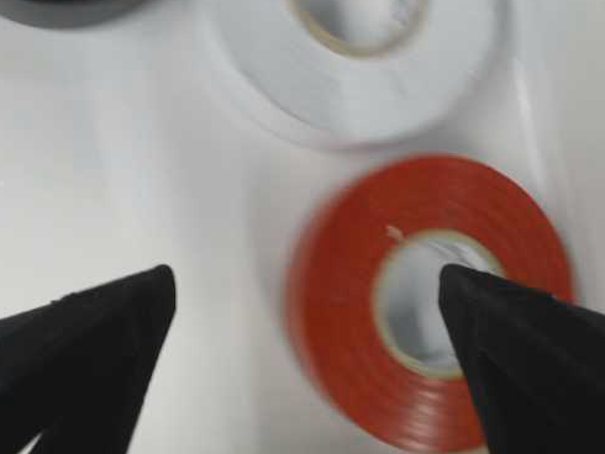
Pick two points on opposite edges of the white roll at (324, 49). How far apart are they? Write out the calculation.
Physical size ≈ 7.1 cm
Endpoints: (209, 49), (492, 49)
Size in pixels = 492 − 209 = 283 px
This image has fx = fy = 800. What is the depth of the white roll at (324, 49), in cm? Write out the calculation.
Depth = focal length × physical size ÷ size in pixels = 800 × 7.1 ÷ 283 = 20.1 cm
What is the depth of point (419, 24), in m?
0.20
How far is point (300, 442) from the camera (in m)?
0.21
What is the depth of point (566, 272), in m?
0.21
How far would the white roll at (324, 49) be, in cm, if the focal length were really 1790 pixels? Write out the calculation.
Depth = focal length × physical size ÷ size in pixels = 1790 × 7.1 ÷ 283 = 44.9 cm
